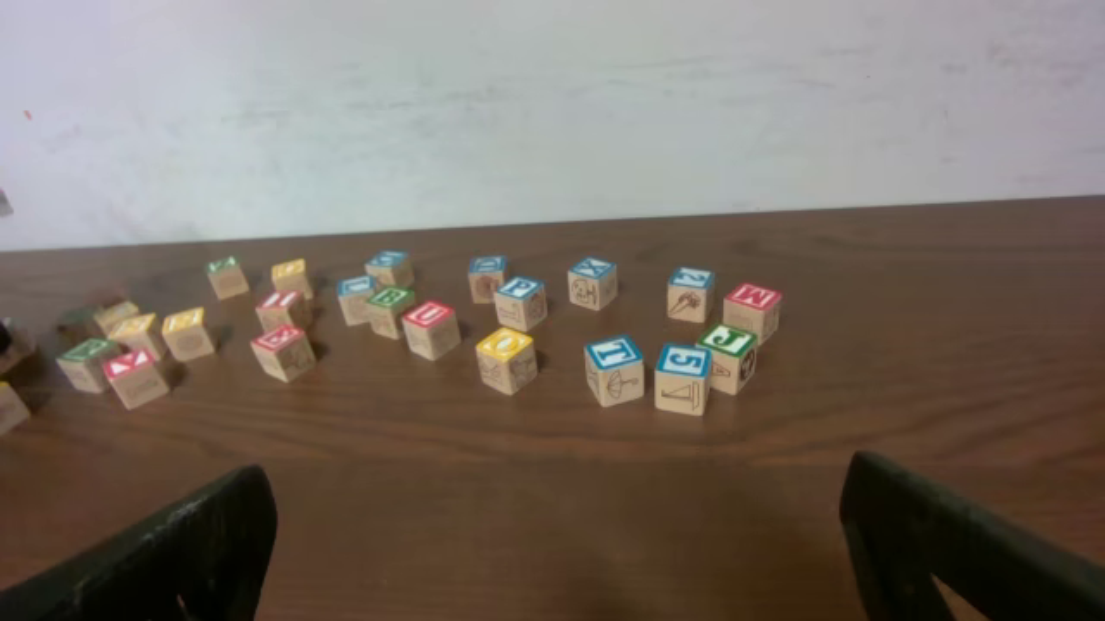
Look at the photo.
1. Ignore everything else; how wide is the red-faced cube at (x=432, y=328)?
Around 3.9cm across.
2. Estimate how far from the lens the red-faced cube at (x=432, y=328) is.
Estimated at 41.1cm.
